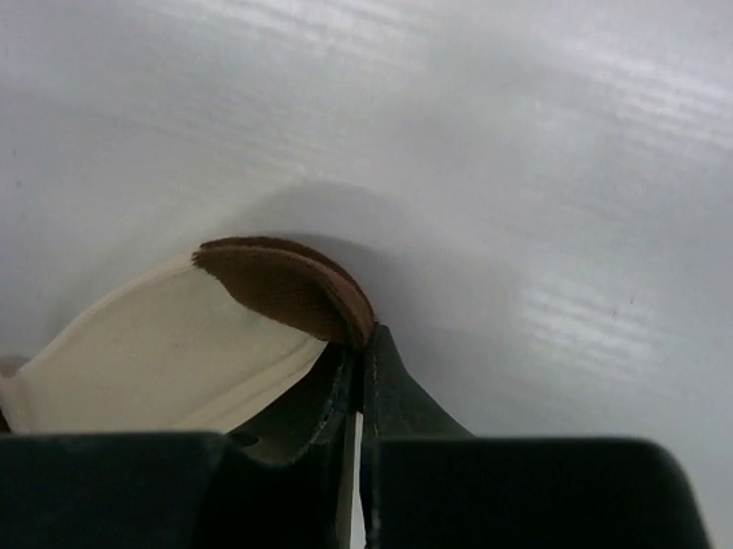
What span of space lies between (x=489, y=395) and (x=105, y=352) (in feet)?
0.389

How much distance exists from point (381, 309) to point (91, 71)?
10.2 cm

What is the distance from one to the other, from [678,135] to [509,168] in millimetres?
42

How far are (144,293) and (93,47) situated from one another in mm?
68

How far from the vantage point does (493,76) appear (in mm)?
129

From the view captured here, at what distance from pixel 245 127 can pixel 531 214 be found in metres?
0.079

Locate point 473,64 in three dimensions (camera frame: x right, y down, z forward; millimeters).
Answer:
(26, -52, 129)

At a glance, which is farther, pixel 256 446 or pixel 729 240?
pixel 729 240

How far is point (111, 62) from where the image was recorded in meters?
0.141

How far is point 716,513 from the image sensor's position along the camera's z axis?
0.160 meters

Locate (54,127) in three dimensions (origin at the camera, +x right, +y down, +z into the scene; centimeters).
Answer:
(-8.7, -4.1, 14.9)

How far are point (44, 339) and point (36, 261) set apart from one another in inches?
1.04

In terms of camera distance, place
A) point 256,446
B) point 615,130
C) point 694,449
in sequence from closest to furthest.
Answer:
1. point 256,446
2. point 615,130
3. point 694,449

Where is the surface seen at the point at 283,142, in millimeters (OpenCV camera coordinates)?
(-22, -35, 142)

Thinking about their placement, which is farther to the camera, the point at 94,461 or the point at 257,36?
the point at 257,36

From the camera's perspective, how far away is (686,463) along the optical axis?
15.6 cm

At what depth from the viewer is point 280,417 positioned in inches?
3.35

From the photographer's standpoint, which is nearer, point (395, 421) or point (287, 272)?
point (395, 421)

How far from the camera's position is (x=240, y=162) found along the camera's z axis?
145mm

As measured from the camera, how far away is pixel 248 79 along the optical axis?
138 mm

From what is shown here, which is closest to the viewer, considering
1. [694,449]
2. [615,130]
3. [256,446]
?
[256,446]

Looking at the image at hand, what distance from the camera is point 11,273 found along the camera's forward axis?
167 mm

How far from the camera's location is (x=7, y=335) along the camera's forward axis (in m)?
0.174
